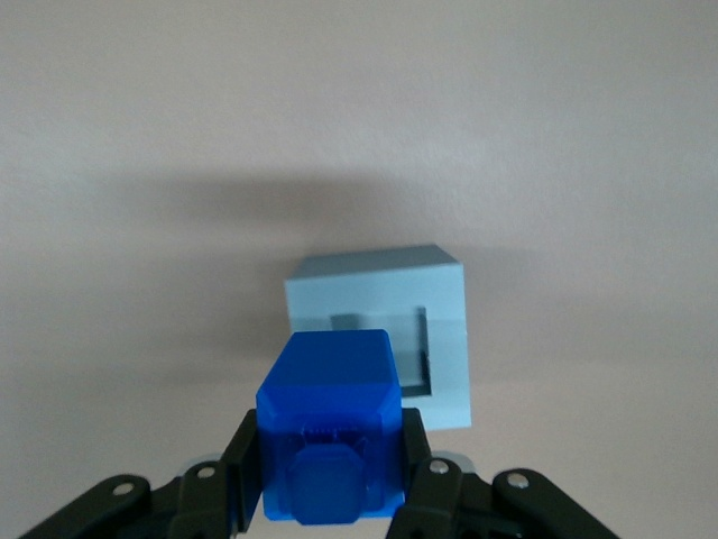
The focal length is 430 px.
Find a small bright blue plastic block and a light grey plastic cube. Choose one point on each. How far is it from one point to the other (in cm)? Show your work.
Small bright blue plastic block: pixel (330, 393), depth ≈ 14.1 cm
Light grey plastic cube: pixel (405, 291), depth ≈ 22.0 cm
Gap in the image plane ≈ 4.3 cm
Depth gap = 22.0 - 14.1 = 7.9 cm
Distance = √(gap in the image plane² + depth gap²) = √(4.3² + 7.9²) = 9.0 cm
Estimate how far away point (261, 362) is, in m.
0.303
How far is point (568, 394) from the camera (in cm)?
30.8
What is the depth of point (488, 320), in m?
0.298
